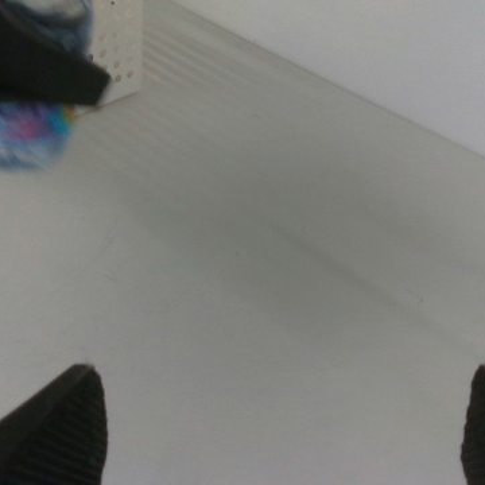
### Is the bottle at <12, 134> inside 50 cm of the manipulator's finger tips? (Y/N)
Y

